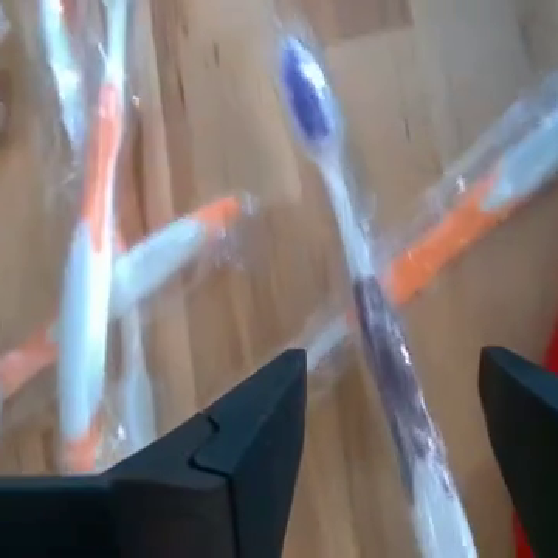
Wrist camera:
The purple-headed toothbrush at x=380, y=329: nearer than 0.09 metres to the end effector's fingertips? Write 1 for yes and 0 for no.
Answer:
1
